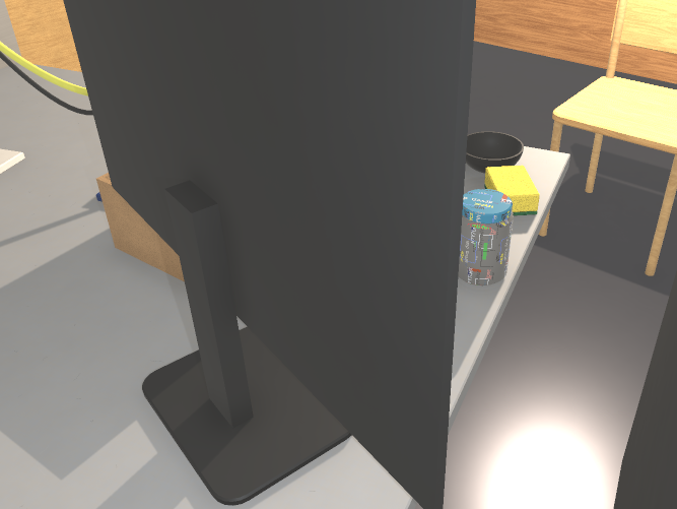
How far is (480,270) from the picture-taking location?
0.915 m

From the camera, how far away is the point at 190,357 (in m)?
0.834

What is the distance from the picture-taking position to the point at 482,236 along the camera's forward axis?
88.3cm

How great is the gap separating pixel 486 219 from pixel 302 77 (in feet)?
1.695

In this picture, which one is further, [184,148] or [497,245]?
[497,245]

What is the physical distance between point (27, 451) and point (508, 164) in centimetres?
82.6

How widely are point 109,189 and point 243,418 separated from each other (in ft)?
1.379

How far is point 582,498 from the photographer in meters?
1.528

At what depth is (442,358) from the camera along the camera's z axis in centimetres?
39.3

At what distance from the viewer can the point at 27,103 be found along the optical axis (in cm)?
155.1

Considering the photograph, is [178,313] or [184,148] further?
[178,313]

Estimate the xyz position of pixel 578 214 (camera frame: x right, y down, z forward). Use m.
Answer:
(0.881, -0.146, 2.485)

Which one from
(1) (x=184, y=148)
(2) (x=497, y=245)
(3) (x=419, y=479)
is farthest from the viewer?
(2) (x=497, y=245)

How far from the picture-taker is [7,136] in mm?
1407

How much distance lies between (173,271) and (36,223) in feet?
0.991

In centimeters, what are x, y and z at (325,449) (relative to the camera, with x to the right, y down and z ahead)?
(-1.3, 20.2, 71.4)

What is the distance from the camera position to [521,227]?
1051 mm

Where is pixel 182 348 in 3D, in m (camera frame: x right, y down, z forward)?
(-0.194, 0.117, 0.861)

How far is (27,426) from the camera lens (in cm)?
77.1

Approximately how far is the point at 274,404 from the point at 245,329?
13.6cm

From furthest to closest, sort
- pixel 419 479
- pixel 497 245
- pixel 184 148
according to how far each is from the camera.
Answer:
1. pixel 497 245
2. pixel 184 148
3. pixel 419 479

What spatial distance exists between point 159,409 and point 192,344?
0.116m
